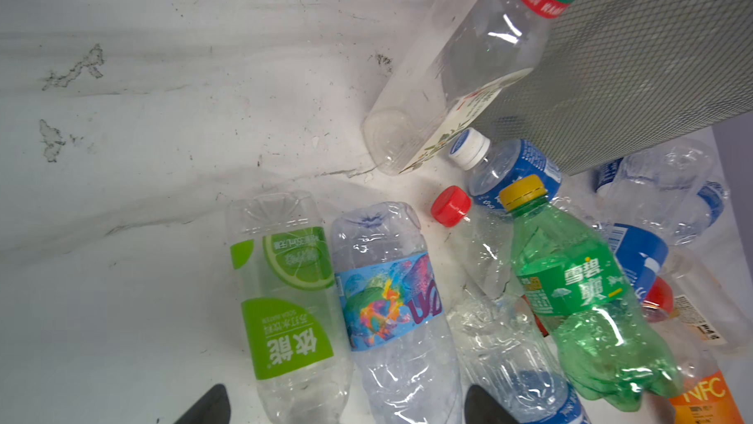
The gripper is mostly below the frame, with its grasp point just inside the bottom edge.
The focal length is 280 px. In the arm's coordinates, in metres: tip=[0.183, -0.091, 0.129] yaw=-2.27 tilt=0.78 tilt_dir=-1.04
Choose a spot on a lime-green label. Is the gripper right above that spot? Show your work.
Lime-green label: pixel (287, 337)
Spot straight below the gripper: (308, 373)
Gap right in the picture ≈ -0.013 m
Gap up in the picture ≈ 0.017 m
Picture right, in the arm's axes = (cos(yaw), sin(yaw)) = (cos(-2.27), sin(-2.27)) = (-0.644, -0.765)
Picture up, in the arm's axes = (-sin(yaw), cos(yaw)) = (0.765, -0.644)
Move = gap right * picture right + gap up * picture up = -0.013 * (-0.644, -0.765) + 0.017 * (0.765, -0.644) = (0.021, -0.001) m
Goal = tip + move = (0.183, -0.091) + (0.021, -0.001) = (0.204, -0.092) m
Distance to move = sqrt(0.021^2 + (-0.001)^2) = 0.021 m
Lined up (within 0.02 m)? 0.021 >= 0.02, so no
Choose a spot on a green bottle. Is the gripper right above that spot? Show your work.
Green bottle: pixel (614, 354)
Spot straight below the gripper: (308, 373)
Gap right in the picture ≈ 0.198 m
Gap up in the picture ≈ 0.006 m
Picture right, in the arm's axes = (cos(yaw), sin(yaw)) = (cos(-2.27), sin(-2.27)) = (-0.644, -0.765)
Picture up, in the arm's axes = (-sin(yaw), cos(yaw)) = (0.765, -0.644)
Move = gap right * picture right + gap up * picture up = 0.198 * (-0.644, -0.765) + 0.006 * (0.765, -0.644) = (-0.123, -0.155) m
Goal = tip + move = (0.183, -0.091) + (-0.123, -0.155) = (0.060, -0.246) m
Distance to move = sqrt((-0.123)^2 + (-0.155)^2) = 0.198 m
Lined up (within 0.02 m)? 0.198 >= 0.02, so no
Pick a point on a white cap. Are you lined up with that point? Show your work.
White cap: pixel (471, 145)
Spot straight below the gripper: (308, 373)
Gap right in the picture ≈ 0.139 m
Gap up in the picture ≈ 0.166 m
Picture right, in the arm's axes = (cos(yaw), sin(yaw)) = (cos(-2.27), sin(-2.27)) = (-0.644, -0.765)
Picture up, in the arm's axes = (-sin(yaw), cos(yaw)) = (0.765, -0.644)
Move = gap right * picture right + gap up * picture up = 0.139 * (-0.644, -0.765) + 0.166 * (0.765, -0.644) = (0.037, -0.213) m
Goal = tip + move = (0.183, -0.091) + (0.037, -0.213) = (0.220, -0.304) m
Distance to move = sqrt(0.037^2 + (-0.213)^2) = 0.216 m
Lined up (within 0.02 m)? 0.216 >= 0.02, so no
